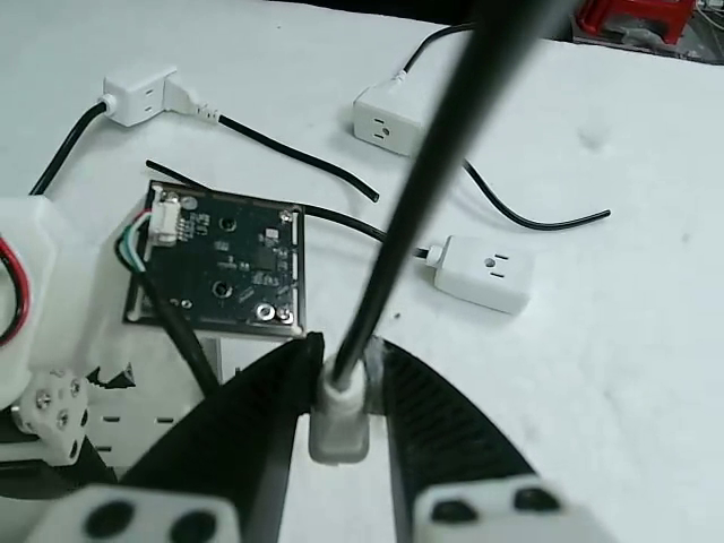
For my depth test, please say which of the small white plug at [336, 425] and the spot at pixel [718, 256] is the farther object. the spot at pixel [718, 256]
